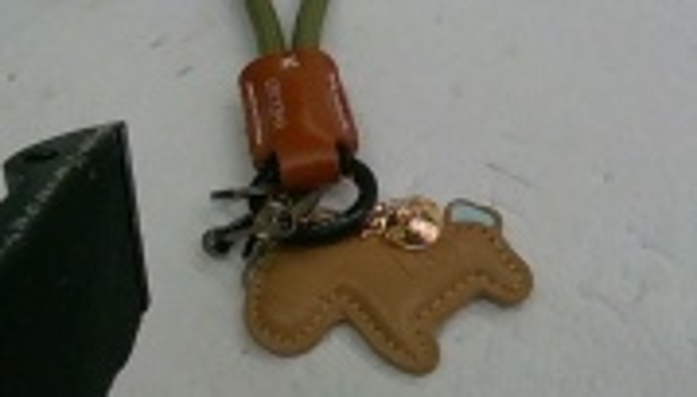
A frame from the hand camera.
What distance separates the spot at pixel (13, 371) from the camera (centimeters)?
8cm
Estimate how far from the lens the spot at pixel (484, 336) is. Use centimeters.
16cm
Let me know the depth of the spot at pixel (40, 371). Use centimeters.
8cm
